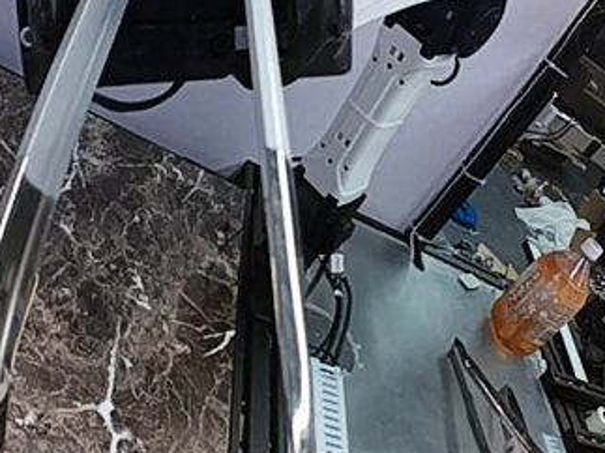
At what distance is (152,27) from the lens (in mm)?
201

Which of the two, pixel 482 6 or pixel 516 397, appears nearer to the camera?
pixel 482 6

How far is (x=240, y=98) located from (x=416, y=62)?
355mm

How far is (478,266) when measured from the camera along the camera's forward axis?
1.092 m

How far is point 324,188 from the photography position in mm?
652

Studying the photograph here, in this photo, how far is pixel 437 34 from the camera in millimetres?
523

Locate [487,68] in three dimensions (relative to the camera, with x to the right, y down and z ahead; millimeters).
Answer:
(258, -215, 846)

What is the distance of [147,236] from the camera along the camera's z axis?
2.249 ft

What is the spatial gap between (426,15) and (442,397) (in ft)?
1.500

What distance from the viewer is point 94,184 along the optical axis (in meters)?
0.696

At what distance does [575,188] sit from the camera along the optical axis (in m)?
4.470

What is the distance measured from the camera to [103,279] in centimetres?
60.2

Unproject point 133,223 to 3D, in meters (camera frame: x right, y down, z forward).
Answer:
(-0.183, -0.001, 0.685)

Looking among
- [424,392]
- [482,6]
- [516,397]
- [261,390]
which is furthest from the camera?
[516,397]

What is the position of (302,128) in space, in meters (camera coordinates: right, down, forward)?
(0.000, -0.132, 0.861)

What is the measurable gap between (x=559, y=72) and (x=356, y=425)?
55.0 cm

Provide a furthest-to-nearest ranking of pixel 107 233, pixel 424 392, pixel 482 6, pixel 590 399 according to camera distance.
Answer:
pixel 590 399 > pixel 424 392 > pixel 107 233 > pixel 482 6

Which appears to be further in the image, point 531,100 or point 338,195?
point 531,100

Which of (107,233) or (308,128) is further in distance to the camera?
(308,128)

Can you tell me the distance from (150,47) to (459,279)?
0.869 m

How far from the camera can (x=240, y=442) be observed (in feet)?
1.815

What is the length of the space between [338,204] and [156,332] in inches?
8.61

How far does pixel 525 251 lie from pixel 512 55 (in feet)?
9.885
